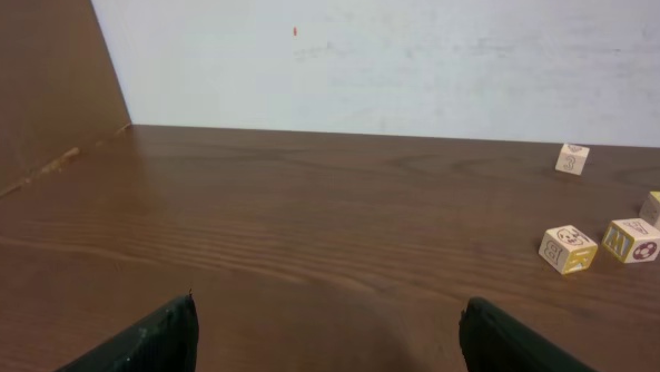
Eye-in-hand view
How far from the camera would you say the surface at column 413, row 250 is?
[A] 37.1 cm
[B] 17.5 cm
[A]
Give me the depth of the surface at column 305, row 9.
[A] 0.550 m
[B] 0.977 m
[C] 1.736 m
[A]
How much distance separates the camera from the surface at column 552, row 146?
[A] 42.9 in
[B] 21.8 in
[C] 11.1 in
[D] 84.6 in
[B]
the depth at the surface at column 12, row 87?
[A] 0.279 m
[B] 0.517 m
[B]
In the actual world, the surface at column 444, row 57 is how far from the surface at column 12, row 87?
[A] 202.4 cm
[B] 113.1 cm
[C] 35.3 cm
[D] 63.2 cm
[D]
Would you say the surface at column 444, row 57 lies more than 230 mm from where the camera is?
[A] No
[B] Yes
[B]
